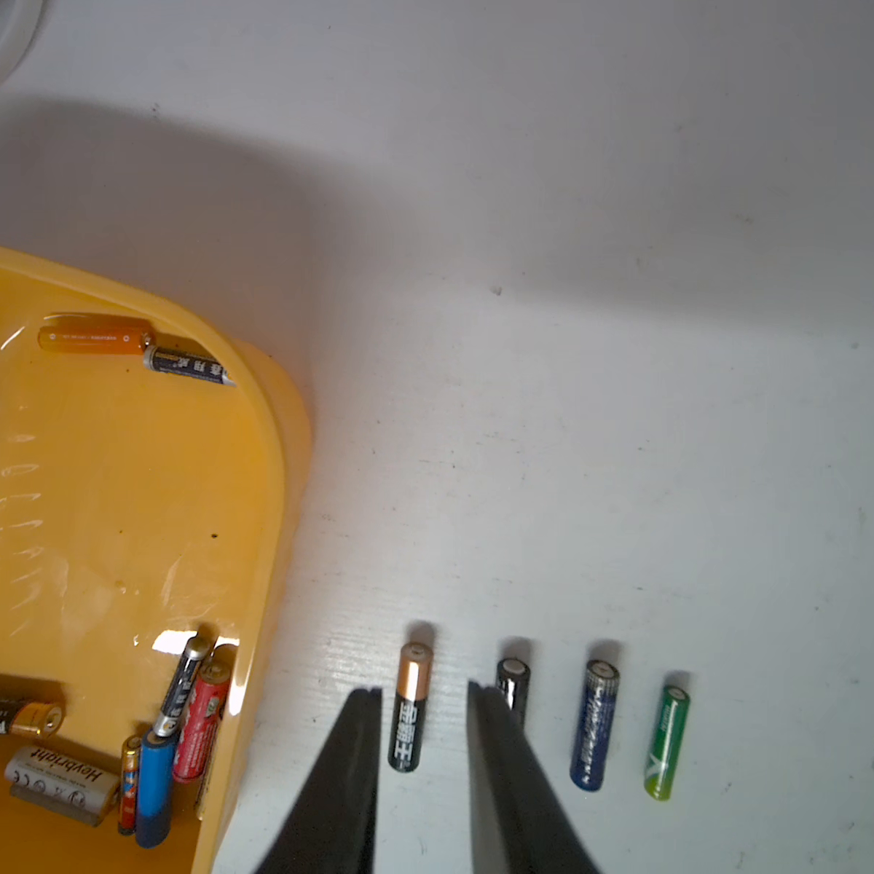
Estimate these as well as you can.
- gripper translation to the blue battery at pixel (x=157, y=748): 0.112 meters left, then 0.119 meters down, then 0.069 meters forward
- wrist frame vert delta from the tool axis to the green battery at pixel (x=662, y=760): 0.113 meters down
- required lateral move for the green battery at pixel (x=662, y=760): right
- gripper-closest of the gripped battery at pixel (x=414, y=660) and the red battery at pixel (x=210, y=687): the gripped battery
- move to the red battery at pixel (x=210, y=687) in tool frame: 0.088 meters left, then 0.094 meters down, then 0.077 meters forward
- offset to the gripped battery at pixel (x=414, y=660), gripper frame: 0.002 meters left, then 0.078 meters down, then 0.078 meters forward
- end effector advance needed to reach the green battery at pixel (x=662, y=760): 0.062 meters
